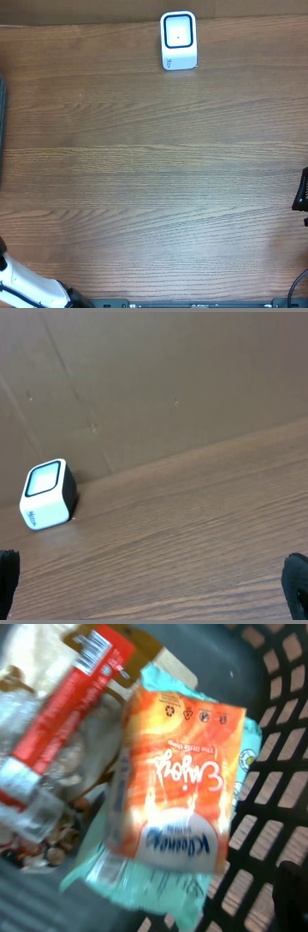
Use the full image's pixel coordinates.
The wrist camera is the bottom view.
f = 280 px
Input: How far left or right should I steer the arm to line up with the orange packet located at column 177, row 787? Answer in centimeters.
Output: Right: 2.3 centimeters
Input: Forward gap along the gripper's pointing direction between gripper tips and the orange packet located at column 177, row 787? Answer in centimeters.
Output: Approx. 3.0 centimeters
